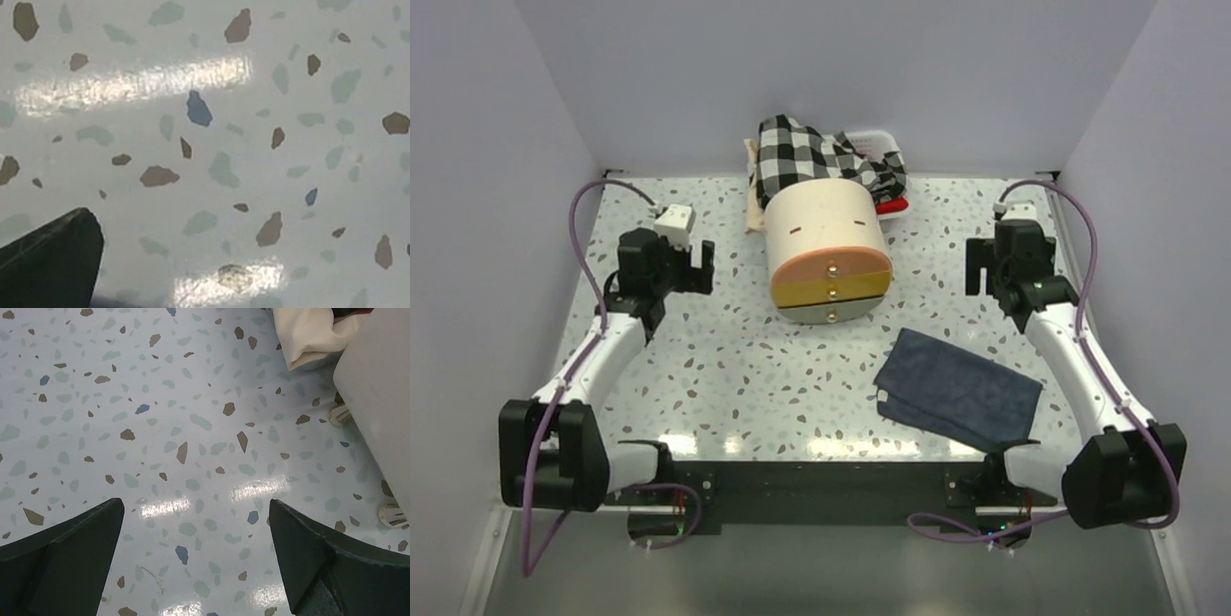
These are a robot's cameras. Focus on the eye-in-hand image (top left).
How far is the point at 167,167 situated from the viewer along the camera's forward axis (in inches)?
12.36

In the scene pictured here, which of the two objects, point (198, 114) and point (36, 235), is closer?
point (36, 235)

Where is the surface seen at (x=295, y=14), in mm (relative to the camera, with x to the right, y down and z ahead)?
(54, -82, 322)

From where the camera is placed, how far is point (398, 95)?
13.05 inches

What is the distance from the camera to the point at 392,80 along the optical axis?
0.33 m

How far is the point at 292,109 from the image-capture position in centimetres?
32.3

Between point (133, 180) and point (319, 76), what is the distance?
12.4 cm

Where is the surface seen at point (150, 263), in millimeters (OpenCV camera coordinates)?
(-30, 62, 314)

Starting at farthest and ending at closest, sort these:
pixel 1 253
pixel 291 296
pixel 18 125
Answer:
pixel 291 296 > pixel 18 125 > pixel 1 253

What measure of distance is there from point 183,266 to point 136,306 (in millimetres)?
34

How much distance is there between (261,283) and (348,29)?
0.16 meters

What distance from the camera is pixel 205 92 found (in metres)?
0.32

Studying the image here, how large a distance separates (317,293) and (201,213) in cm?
8.6

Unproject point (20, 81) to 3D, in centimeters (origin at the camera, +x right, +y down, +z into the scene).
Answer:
(-9.7, -3.8, 30.3)

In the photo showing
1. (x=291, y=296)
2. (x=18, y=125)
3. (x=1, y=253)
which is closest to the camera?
(x=1, y=253)

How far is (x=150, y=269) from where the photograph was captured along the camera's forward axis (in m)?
0.31

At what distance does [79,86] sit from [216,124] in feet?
0.26

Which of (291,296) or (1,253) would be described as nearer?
(1,253)

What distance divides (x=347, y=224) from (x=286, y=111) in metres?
0.08

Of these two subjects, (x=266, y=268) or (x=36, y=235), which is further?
(x=266, y=268)

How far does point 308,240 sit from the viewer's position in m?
0.33

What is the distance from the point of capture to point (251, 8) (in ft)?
1.04

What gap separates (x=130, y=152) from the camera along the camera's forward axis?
31.1 centimetres
